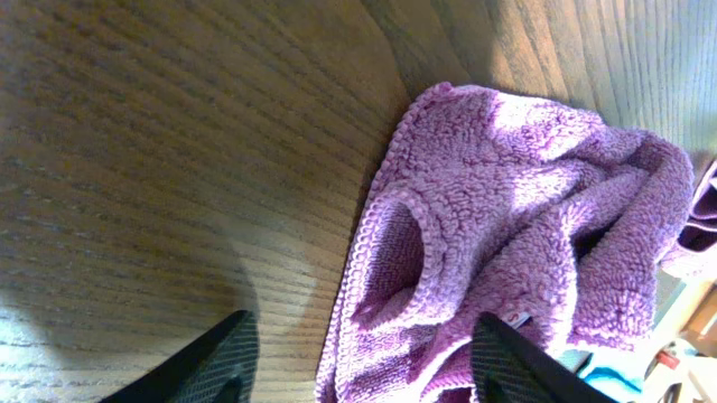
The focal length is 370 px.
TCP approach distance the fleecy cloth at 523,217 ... 32 millimetres
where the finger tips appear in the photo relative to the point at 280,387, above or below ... above
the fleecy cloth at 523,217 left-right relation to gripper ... right
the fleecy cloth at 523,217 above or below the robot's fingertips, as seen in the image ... above
